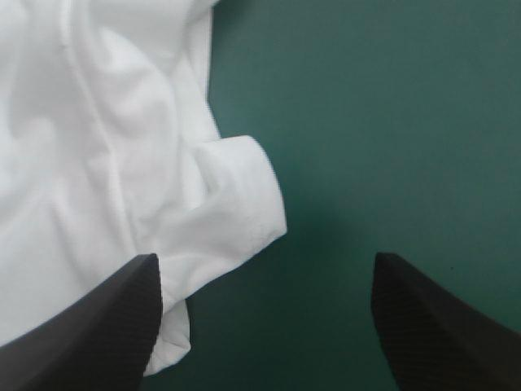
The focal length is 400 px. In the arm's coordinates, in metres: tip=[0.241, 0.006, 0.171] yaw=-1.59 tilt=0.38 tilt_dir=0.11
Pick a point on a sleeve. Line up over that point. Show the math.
Sleeve: pixel (235, 195)
Going straight down, the gripper lands at: (269, 244)
Offset right in the picture ≈ -0.015 m
Offset up in the picture ≈ 0.024 m
Picture right, in the arm's axes = (cos(yaw), sin(yaw)) = (cos(-1.59), sin(-1.59)) = (-0.019, -1.000)
Picture up, in the arm's axes = (-sin(yaw), cos(yaw)) = (1.000, -0.019)
Move = offset right × picture right + offset up × picture up = -0.015 × (-0.019, -1.000) + 0.024 × (1.000, -0.019) = (0.024, 0.015) m
Target = tip + move = (0.241, 0.006) + (0.024, 0.015) = (0.265, 0.021) m
Length of the move = √(0.024² + 0.015²) = 0.028 m
Lined up to begin with (within 0.02 m)? 0.028 ≥ 0.02, so no
